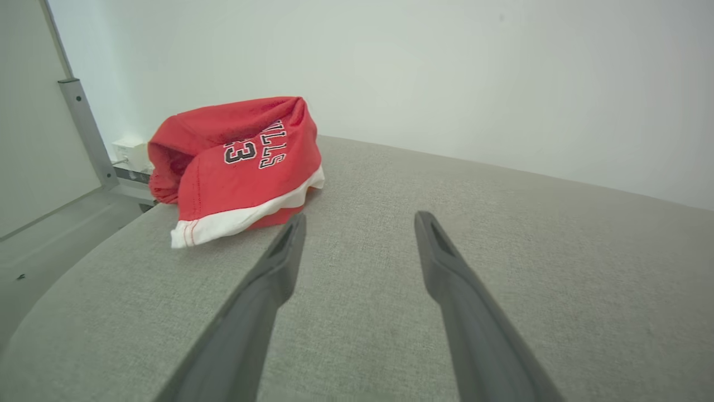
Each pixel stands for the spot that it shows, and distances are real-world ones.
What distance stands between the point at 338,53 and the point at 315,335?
59.2cm

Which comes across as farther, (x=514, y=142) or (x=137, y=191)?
(x=137, y=191)

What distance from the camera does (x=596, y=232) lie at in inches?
11.76

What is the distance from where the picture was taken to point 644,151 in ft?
1.768

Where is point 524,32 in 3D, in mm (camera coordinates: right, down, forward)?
(323, -347, 494)

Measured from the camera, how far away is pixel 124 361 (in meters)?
0.176

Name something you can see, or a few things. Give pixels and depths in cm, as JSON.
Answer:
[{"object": "white hem", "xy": [245, 217], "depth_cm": 23.3}, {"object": "crumpled garment", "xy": [240, 162], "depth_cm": 25.4}]

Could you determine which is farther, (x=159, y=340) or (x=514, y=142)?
(x=514, y=142)

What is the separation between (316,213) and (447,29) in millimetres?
489

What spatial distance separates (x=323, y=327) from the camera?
7.73 inches

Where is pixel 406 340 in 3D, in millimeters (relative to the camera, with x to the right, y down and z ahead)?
(37, 92, 191)

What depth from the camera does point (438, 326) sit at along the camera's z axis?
200 millimetres

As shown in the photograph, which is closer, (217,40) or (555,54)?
(555,54)

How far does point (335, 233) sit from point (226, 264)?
0.102 meters

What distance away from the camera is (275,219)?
0.267m

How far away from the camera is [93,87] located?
2.410 ft

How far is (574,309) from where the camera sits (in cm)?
21.5

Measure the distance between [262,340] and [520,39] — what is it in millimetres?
665
